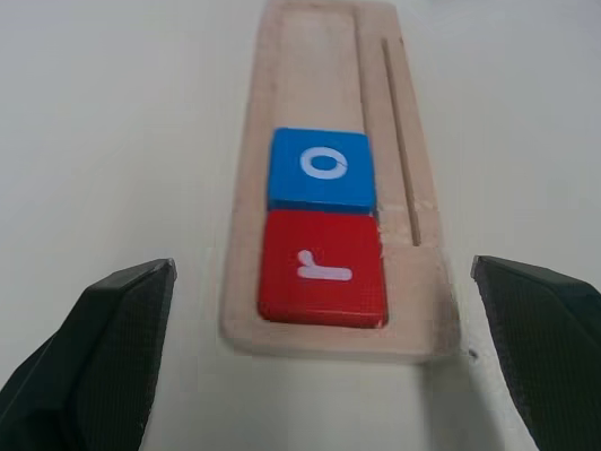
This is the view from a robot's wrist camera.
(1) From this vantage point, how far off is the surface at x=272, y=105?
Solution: 16.7 centimeters
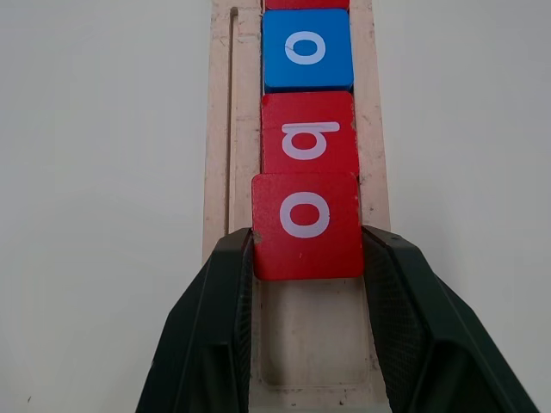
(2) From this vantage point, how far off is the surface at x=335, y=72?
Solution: 10.7 centimeters
